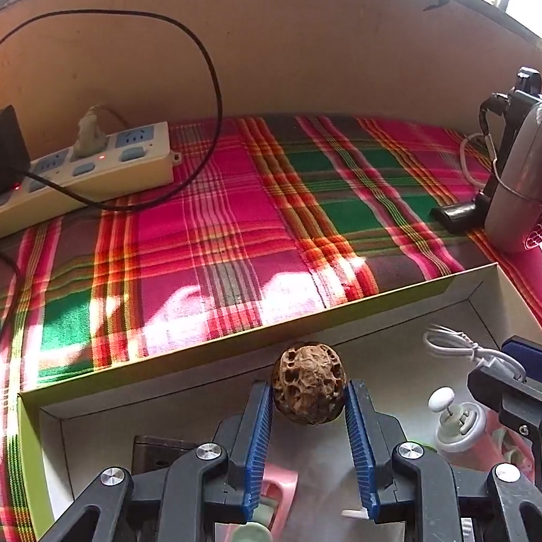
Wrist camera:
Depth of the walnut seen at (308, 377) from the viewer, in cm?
10.9 centimetres, roughly.
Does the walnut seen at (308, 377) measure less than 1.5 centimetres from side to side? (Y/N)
N
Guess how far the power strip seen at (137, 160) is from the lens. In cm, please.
Roughly 19.4 centimetres.
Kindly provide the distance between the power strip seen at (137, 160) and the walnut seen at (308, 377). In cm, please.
Approximately 19.9 centimetres.
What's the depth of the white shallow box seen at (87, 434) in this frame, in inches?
Its depth is about 4.3 inches.
